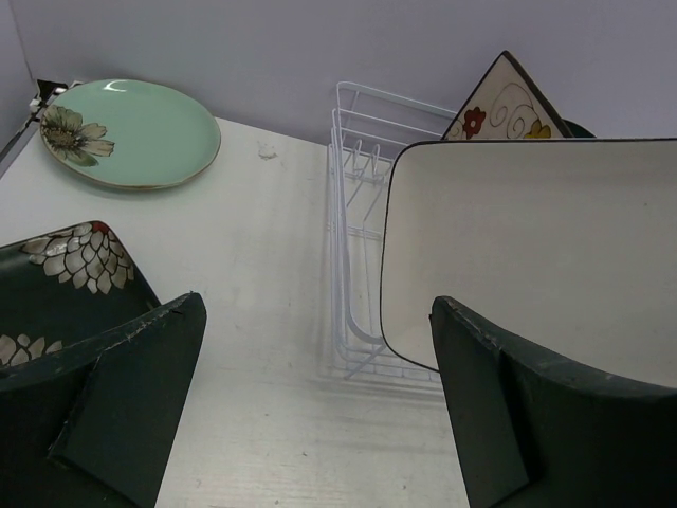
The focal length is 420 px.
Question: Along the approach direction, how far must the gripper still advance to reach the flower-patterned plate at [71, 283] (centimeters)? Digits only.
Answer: 13.7

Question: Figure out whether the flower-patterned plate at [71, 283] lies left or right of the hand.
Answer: left

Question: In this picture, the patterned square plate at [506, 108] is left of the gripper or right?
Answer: right

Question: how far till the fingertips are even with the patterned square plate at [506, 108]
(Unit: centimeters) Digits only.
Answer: 34.5

